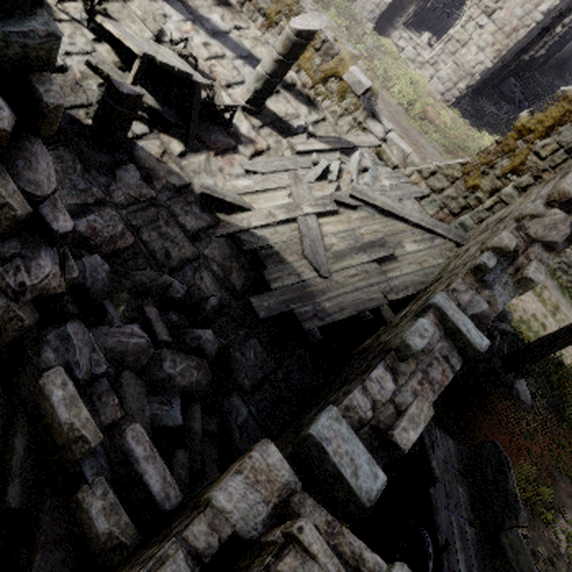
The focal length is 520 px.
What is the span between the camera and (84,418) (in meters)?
4.01

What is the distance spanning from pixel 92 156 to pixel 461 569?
26.4ft

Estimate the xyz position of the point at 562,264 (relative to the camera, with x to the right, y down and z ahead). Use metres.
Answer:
(9.35, -0.88, 18.87)

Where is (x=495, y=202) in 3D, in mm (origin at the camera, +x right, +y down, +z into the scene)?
(4170, -1751, 10813)

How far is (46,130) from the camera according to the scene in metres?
3.84

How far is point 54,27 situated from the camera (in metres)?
3.42

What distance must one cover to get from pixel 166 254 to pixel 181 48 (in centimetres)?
471

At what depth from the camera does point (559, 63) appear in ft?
164

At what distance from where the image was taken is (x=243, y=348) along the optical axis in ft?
24.8

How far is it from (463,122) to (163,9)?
15272mm

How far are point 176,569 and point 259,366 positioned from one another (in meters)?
4.26

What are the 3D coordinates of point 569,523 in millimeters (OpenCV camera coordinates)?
(5569, 4598, 11844)

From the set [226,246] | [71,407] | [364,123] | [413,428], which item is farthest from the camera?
[364,123]

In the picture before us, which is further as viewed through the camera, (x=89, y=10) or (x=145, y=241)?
(x=89, y=10)

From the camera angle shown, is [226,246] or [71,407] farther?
[226,246]

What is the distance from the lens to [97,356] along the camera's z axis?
461 centimetres

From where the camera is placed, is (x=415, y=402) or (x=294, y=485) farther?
(x=415, y=402)

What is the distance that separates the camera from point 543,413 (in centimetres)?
1373

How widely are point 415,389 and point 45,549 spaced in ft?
12.7

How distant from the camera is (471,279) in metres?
7.66

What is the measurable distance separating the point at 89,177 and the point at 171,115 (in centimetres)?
222

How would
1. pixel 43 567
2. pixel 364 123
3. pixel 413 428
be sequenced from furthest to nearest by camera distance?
1. pixel 364 123
2. pixel 413 428
3. pixel 43 567

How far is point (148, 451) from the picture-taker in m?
4.56
